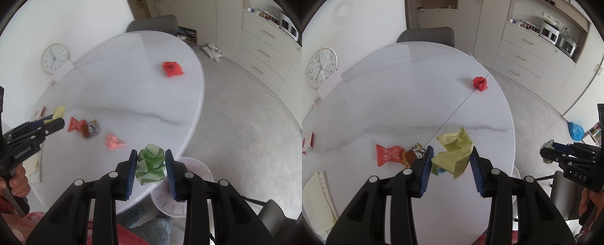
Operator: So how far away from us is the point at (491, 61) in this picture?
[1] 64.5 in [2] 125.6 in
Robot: [1]
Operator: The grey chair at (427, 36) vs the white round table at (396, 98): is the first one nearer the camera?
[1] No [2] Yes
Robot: [1]
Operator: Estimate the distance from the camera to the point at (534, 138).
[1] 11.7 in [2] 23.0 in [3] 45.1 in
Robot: [3]
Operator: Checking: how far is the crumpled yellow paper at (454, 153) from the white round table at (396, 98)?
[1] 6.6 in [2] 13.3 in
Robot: [2]
